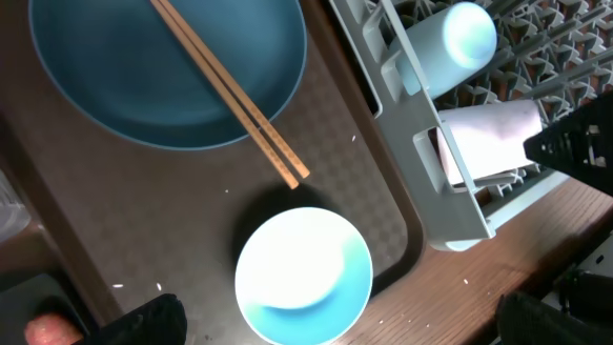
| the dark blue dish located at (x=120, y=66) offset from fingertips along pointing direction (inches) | 9.6 |
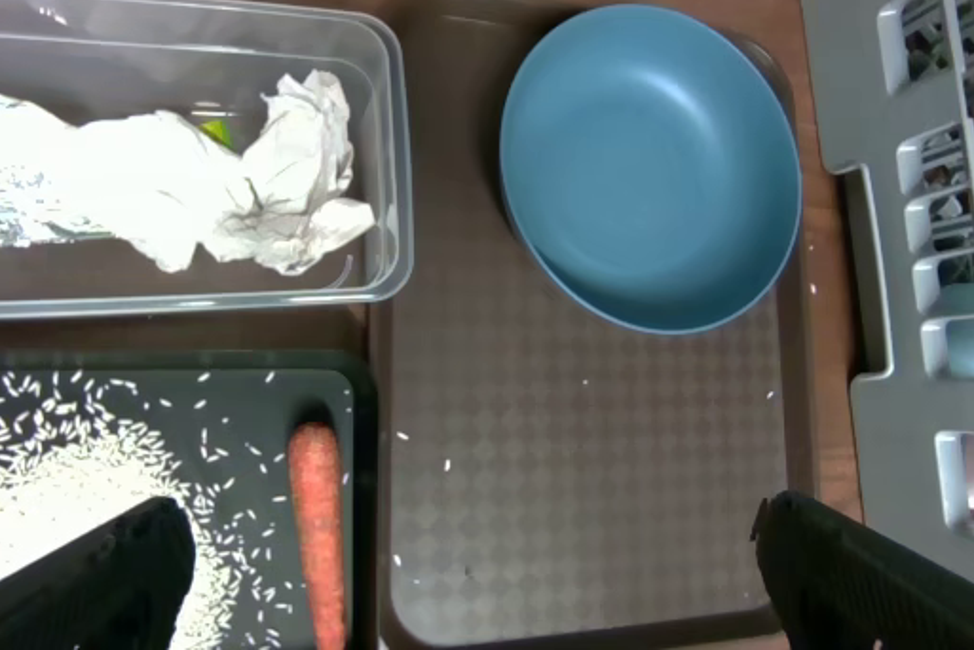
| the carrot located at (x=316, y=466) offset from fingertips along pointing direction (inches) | 7.1 |
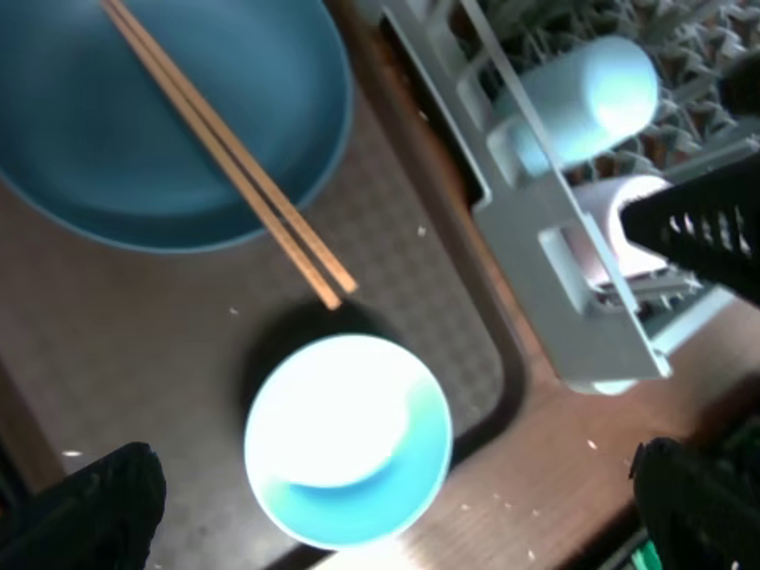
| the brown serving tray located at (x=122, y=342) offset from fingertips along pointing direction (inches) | 7.4 |
